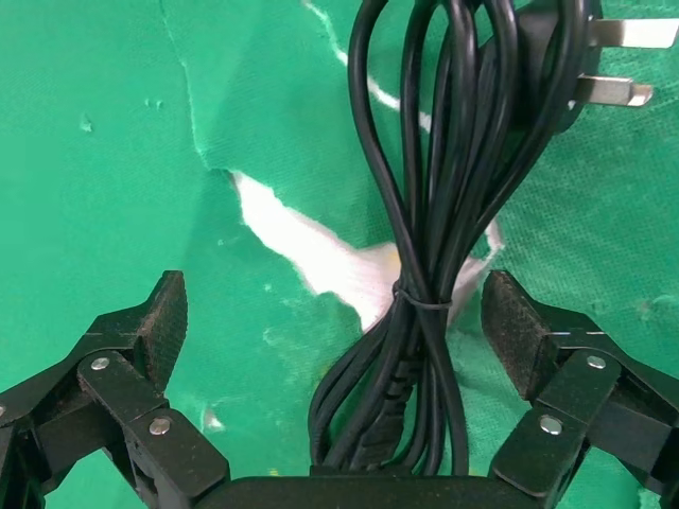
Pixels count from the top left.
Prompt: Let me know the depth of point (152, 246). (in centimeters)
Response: ~21.5 cm

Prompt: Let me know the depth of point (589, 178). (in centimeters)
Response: ~15.4 cm

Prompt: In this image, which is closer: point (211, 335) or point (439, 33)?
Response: Point (439, 33)

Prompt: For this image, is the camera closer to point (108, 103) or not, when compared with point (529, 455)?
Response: No

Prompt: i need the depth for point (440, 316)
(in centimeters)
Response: ~15.1 cm

